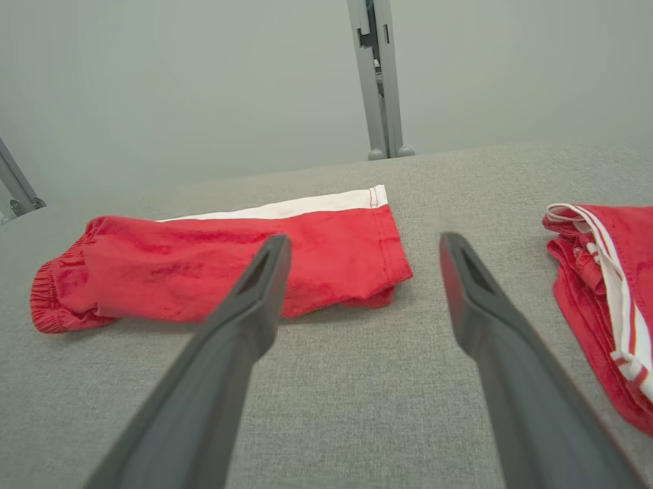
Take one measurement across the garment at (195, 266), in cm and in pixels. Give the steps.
Physical size ≈ 30.9 cm
Endpoints: (32, 285), (400, 244)
Size in the image = √((400 - 32)² + (285 - 244)²) = 370 px
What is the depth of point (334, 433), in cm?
21.1
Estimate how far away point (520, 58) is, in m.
0.755
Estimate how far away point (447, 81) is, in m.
0.796
